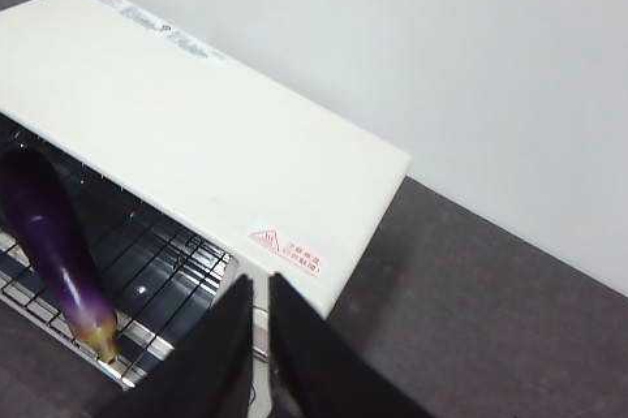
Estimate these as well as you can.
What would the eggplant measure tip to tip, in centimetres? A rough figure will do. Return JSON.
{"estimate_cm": 19}
